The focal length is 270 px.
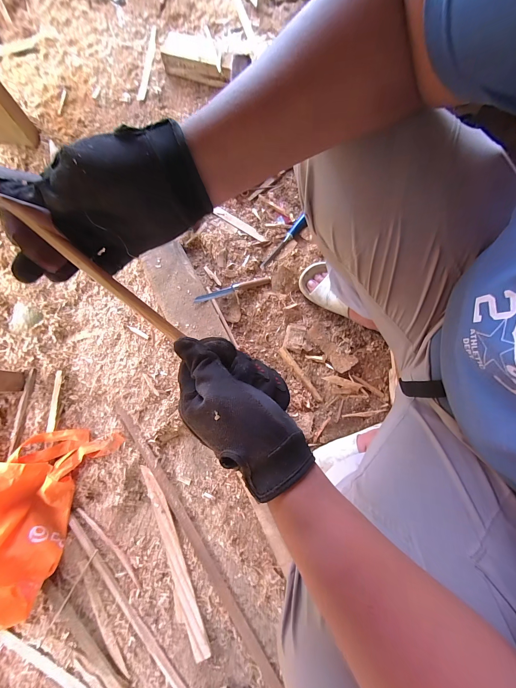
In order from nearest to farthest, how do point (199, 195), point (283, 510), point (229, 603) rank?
point (283, 510), point (199, 195), point (229, 603)

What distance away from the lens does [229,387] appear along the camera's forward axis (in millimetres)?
209

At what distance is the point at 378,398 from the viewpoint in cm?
67.8

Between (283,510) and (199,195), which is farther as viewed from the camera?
(199,195)

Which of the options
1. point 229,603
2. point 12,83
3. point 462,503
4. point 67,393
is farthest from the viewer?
point 12,83

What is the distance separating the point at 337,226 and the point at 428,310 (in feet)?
0.58

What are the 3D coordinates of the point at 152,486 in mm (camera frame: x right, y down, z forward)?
(-265, 359, 670)

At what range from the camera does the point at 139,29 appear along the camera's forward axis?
0.96 meters

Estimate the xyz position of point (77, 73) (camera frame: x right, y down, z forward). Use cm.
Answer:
(-61.0, -91.4, 90.1)

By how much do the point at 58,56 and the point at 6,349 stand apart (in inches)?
39.96

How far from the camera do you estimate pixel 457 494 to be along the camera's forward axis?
300 mm

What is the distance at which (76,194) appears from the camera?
0.20 m

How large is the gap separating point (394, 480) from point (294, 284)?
21.12 inches

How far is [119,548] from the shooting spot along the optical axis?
65.2cm

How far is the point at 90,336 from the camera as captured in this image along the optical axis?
0.77 meters

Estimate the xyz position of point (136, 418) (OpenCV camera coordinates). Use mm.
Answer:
(-319, 196, 702)

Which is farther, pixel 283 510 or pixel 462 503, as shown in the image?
pixel 462 503

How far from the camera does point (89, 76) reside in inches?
35.28

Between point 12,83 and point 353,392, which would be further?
point 12,83

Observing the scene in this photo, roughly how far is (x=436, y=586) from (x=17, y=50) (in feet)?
5.57

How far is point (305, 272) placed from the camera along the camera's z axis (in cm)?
71.6

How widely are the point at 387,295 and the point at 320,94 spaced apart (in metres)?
0.25

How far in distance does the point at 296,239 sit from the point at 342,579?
0.72 meters
